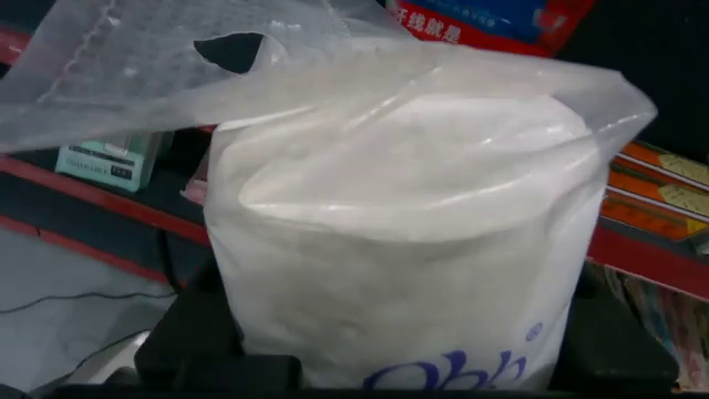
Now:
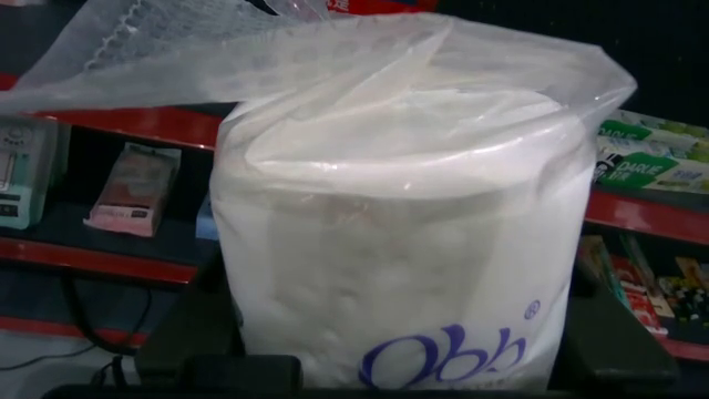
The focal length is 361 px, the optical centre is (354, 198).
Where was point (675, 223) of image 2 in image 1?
out of view
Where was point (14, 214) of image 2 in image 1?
[129, 177]
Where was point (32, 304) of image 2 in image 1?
[134, 249]
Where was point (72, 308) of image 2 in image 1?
[163, 259]
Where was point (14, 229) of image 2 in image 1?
[127, 191]
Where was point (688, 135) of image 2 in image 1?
out of view
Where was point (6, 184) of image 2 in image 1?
[125, 151]
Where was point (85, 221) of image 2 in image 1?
[182, 191]
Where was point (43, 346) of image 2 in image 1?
[138, 285]
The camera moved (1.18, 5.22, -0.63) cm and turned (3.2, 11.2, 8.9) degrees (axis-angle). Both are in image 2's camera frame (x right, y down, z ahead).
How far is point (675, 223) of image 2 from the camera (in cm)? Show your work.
In image 1: out of view, so can't triangulate
Depth by eye: about 45.6 cm
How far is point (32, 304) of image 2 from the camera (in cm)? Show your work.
In image 1: (134, 249)
Lens distortion: small
Corrected for the turn = (134, 249) rotated by (-3.2, -11.2, -8.9) degrees = (34, 325)
Disparity in y = 325 - 304 = 21 px
Pixels from centre = 325 - 198 = 127 px
Depth = (focal length * move down - pixels from centre * move ahead) / disparity = (361 * 5.22 - 127 * (-0.63)) / 21 = (1884.42 - (-80.01)) / 21 = 1964.43 / 21 = 93.5 cm
